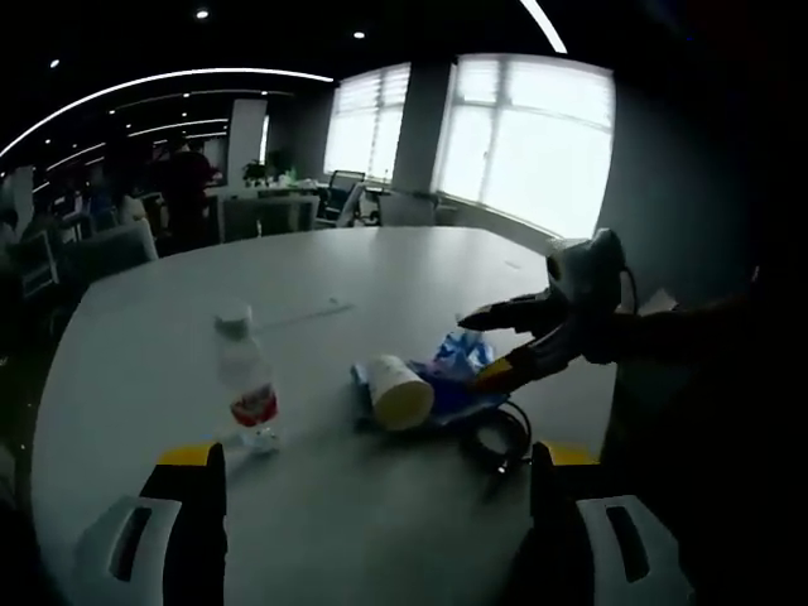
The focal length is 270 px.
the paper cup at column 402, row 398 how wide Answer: 68 mm
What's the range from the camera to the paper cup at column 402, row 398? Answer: 292 mm
